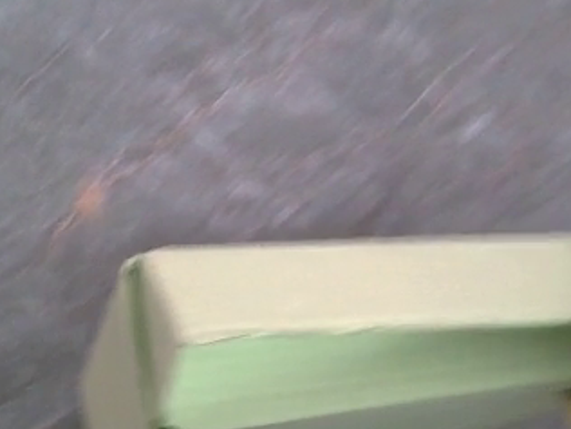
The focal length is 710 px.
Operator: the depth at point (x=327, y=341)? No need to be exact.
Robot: About 0.15 m
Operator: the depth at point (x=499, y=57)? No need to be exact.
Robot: About 0.43 m
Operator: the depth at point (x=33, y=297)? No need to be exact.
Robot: About 0.25 m
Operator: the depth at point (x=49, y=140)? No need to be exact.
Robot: About 0.29 m
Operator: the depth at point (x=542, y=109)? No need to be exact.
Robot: About 0.41 m
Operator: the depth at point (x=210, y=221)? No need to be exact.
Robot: About 0.29 m
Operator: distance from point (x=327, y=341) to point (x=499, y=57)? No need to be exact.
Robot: About 0.32 m
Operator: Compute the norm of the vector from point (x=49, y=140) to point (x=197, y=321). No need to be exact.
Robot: About 0.18 m
